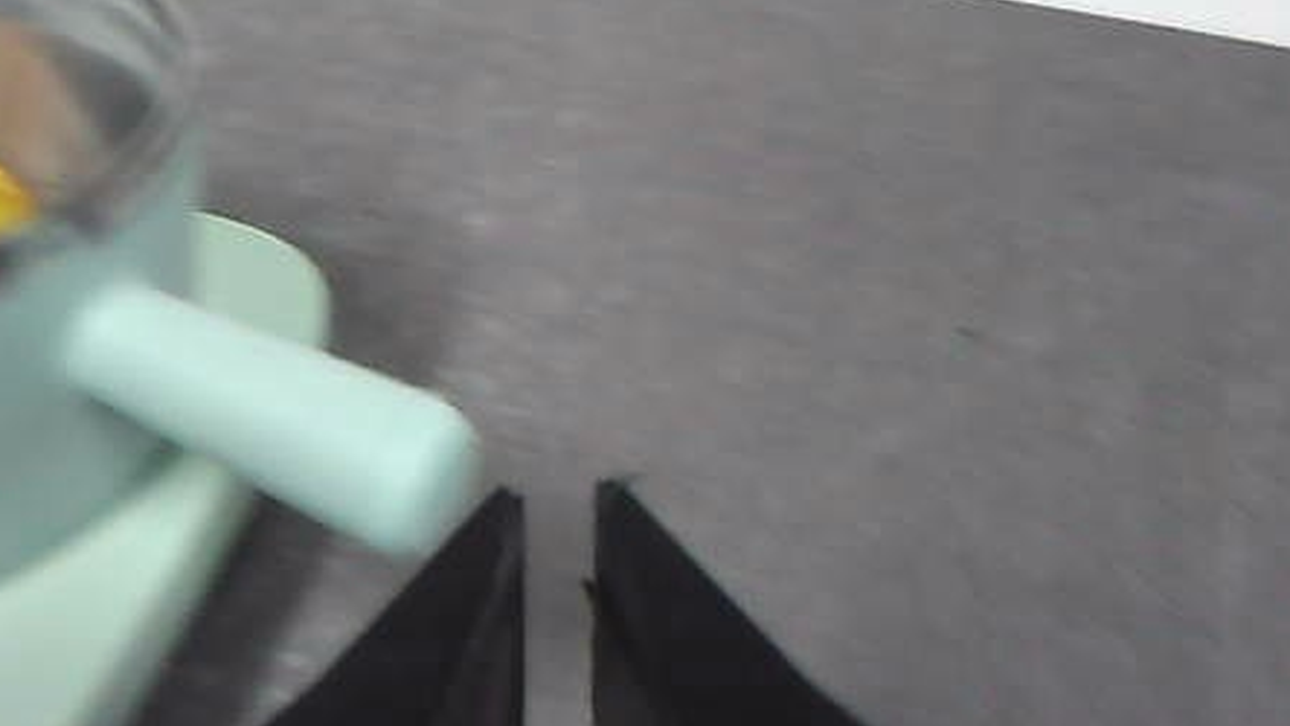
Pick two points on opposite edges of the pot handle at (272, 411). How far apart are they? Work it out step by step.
Physical size ≈ 2.8 cm
Opposite edges: (242, 478), (303, 346)
Apparent size = sqrt((303 - 242)^2 + (478 - 346)^2) = 145 px
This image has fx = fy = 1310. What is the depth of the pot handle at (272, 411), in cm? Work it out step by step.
Distance = focal length * physical size / apparent size = 1310 * 2.8 / 145 = 25.3 cm
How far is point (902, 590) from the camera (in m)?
0.38
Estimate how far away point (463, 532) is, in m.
0.11
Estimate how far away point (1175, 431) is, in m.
0.45
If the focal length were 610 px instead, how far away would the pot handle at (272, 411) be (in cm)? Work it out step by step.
Distance = focal length * physical size / apparent size = 610 * 2.8 / 145 = 11.8 cm
